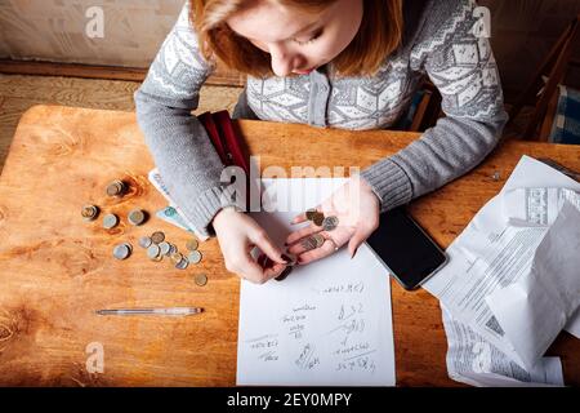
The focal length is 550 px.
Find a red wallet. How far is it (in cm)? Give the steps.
Pixel: (226, 140)
Endpoints: (208, 112), (248, 176)
Apparent size = √((248 - 208)² + (176 - 112)²) = 75 px
Physical size ≈ 11.5 cm
Depth = focal length × physical size / apparent size = 550 × 11.5 / 75 = 84.3 cm
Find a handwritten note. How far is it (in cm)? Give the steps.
Pixel: (315, 311)
Endpoints: (297, 180), (325, 383)
Apparent size = √((325 - 297)² + (383 - 180)²) = 205 px
Physical size ≈ 27.5 cm
Depth = focal length × physical size / apparent size = 550 × 27.5 / 205 = 73.8 cm
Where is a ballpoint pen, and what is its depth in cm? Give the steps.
Pixel: (152, 311)
Endpoints: (96, 311), (203, 310)
Apparent size = √((203 - 96)² + (311 - 310)²) = 107 px
Physical size ≈ 14.4 cm
Depth = focal length × physical size / apparent size = 550 × 14.4 / 107 = 74.0 cm
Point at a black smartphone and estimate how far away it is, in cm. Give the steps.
Pixel: (406, 248)
Endpoints: (380, 214), (428, 276)
Apparent size = √((428 - 380)² + (276 - 214)²) = 78 px
Physical size ≈ 11.0 cm
Depth = focal length × physical size / apparent size = 550 × 11.0 / 78 = 77.6 cm
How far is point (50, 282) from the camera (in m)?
0.76
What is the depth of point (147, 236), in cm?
78.8
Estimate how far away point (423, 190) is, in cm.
80.6
